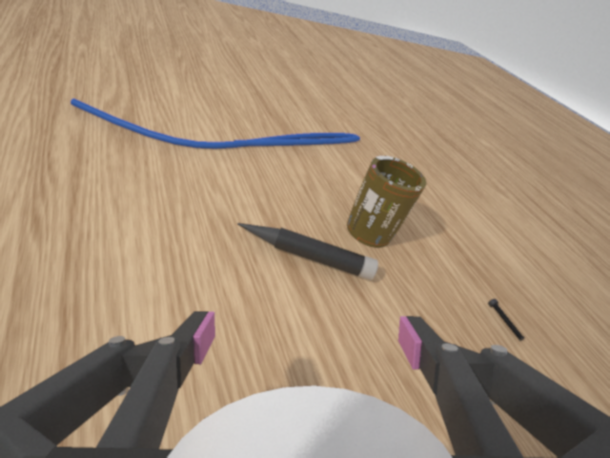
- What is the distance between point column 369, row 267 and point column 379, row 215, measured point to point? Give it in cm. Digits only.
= 4.4
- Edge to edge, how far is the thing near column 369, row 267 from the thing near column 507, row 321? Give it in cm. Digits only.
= 9.7
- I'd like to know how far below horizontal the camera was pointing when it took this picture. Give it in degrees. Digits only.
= 39
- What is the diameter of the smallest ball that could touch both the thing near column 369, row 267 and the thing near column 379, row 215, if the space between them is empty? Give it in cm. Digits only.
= 2.6
